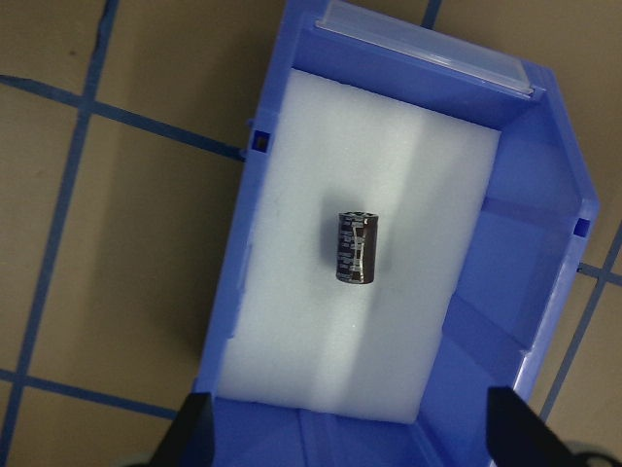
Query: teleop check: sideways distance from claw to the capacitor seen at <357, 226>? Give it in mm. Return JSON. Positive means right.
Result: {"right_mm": 20}
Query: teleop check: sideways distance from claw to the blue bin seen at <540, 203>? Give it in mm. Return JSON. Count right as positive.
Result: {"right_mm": 141}
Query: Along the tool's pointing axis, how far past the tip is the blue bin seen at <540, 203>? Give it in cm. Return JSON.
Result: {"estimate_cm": 15}
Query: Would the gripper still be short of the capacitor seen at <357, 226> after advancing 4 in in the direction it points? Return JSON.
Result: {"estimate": true}
